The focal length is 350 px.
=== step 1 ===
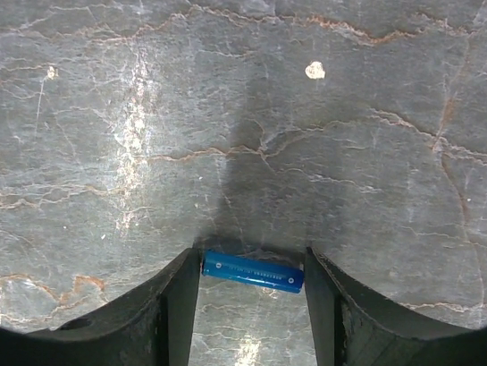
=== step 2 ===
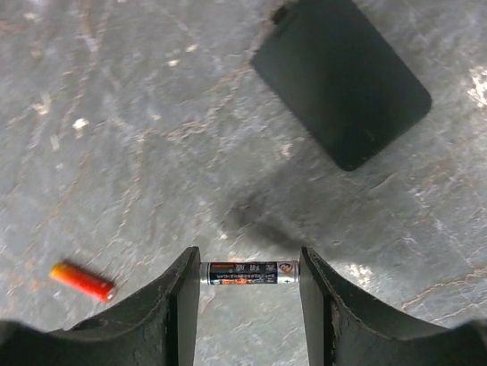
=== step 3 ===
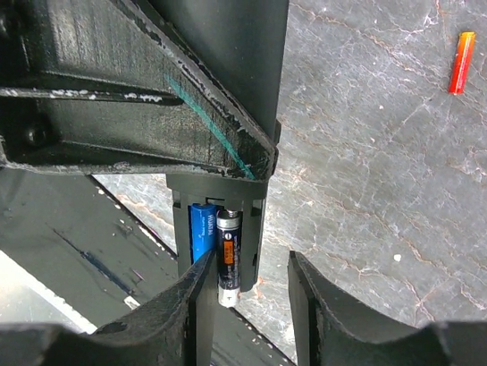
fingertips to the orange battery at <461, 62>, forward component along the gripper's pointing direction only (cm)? About 17.2 cm.
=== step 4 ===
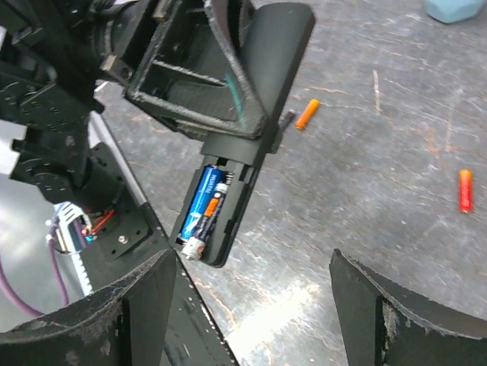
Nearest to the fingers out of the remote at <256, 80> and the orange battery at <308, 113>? The remote.
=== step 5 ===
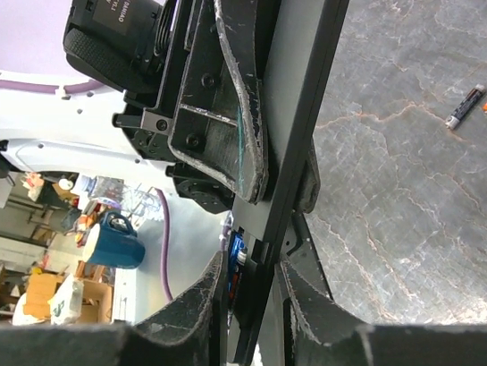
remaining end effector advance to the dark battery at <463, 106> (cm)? About 18.9 cm, forward only.
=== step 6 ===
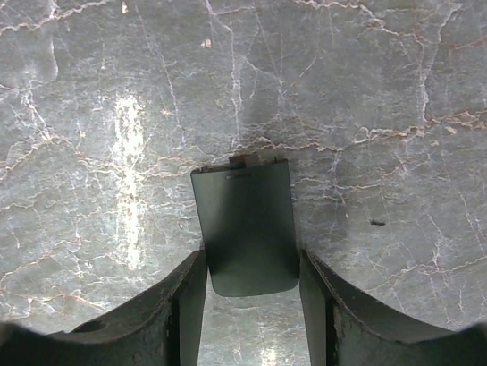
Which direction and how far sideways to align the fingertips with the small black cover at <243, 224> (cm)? 0.3 cm to the left, more or less.
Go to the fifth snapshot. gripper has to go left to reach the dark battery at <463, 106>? no
